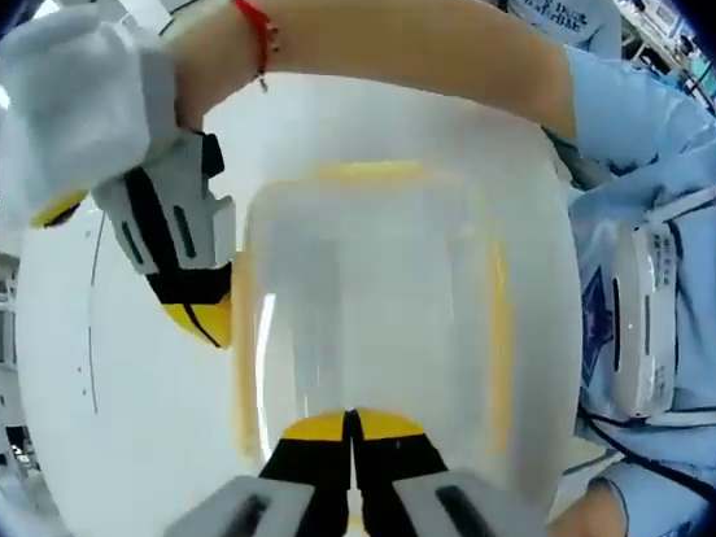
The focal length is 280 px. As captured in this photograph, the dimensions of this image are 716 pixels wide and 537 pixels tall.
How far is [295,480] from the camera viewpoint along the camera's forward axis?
0.054 metres

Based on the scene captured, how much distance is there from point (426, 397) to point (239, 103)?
1.177 ft

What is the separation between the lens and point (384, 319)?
0.648 feet

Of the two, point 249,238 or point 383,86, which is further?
point 383,86

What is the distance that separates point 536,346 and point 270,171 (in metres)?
0.276

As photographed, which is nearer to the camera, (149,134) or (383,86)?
(149,134)

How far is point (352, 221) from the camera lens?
0.216m

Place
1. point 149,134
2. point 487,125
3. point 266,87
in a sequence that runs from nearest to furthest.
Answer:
point 149,134, point 487,125, point 266,87

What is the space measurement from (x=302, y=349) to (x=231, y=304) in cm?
8.2

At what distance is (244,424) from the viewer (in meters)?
0.188

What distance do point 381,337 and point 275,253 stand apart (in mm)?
107

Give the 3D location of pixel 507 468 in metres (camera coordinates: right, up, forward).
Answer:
(0.132, -0.168, 0.161)

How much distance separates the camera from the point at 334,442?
7.3 centimetres

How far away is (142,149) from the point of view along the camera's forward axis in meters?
0.063

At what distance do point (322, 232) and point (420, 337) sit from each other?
0.111m

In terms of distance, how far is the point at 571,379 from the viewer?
0.171m

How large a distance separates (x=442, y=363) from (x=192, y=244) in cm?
17.9

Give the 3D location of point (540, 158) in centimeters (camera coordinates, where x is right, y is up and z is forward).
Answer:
(18.4, 11.2, 21.5)

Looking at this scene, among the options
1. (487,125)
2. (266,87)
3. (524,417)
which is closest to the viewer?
(524,417)

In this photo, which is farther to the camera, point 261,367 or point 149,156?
point 261,367

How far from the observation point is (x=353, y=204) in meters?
0.218

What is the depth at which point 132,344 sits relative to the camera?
0.694 feet

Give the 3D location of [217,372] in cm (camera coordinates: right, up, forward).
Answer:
(-12.0, -8.8, 19.9)
